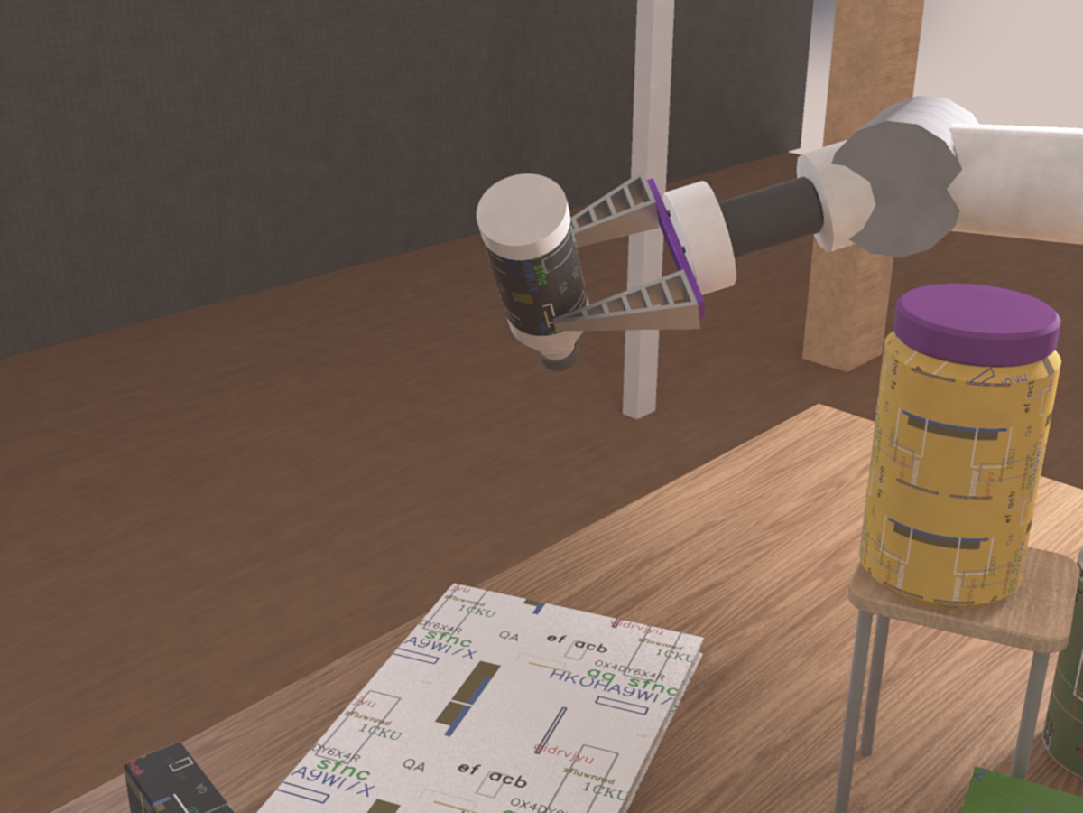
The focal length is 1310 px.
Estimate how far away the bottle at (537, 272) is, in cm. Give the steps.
Real size: about 5.7 cm
Edges: (497, 284), (579, 261)
Size in pixels = sqrt((579 - 497)^2 + (284 - 261)^2) = 85 px
Depth = focal length * real size / size in pixels = 1310 * 5.7 / 85 = 87.8 cm
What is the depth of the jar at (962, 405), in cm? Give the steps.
Real size: about 14.5 cm
Edges: (927, 605), (984, 285)
Size in pixels = sqrt((984 - 927)^2 + (605 - 285)^2) = 325 px
Depth = focal length * real size / size in pixels = 1310 * 14.5 / 325 = 58.4 cm
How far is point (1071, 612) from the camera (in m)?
0.588
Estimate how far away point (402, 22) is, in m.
4.069
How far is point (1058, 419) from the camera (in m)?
3.157
